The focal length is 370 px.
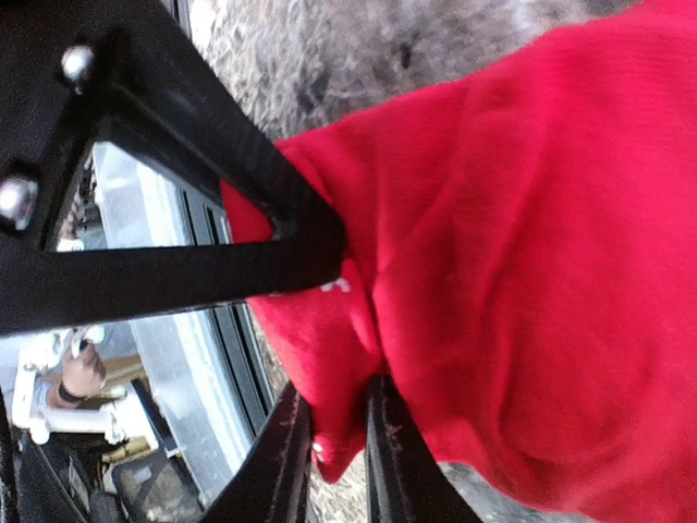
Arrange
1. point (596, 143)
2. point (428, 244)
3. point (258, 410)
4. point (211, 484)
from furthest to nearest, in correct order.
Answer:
point (211, 484), point (258, 410), point (428, 244), point (596, 143)

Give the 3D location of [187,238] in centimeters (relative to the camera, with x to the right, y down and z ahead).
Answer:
(-7.8, -1.3, 18.3)

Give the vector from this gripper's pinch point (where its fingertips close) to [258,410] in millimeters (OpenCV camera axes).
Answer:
(-40, 44, 93)

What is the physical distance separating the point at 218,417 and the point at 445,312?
21.7 centimetres

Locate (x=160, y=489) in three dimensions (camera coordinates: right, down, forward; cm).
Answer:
(-80.8, 103.8, 135.9)

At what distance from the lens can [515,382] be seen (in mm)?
54

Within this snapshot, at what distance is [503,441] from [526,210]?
40mm

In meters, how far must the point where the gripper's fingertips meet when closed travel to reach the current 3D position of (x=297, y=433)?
0.023

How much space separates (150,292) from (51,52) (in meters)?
0.038

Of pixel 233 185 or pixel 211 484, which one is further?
pixel 211 484

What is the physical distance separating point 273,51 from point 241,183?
51mm

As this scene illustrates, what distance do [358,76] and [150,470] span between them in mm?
1909

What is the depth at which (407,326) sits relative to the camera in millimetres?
70

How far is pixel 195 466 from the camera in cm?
48.0

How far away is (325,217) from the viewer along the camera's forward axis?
75mm

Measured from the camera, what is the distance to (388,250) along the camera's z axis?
0.070 m

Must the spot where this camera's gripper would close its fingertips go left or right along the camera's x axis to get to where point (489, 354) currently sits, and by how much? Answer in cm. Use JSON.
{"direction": "right", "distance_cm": 2.5}

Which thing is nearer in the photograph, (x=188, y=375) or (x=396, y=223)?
(x=396, y=223)

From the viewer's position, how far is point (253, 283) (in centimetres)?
6.4

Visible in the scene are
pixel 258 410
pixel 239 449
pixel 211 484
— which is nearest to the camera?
pixel 258 410

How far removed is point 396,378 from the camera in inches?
2.93

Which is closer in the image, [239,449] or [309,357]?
[309,357]

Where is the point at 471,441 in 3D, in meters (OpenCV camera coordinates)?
(0.027, 0.037, 0.067)

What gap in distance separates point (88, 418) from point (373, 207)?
1.103 meters

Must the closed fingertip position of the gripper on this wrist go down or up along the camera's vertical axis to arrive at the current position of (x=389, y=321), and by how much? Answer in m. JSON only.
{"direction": "up", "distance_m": 0.018}

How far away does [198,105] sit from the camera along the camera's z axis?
0.056 metres

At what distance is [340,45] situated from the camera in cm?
7.3
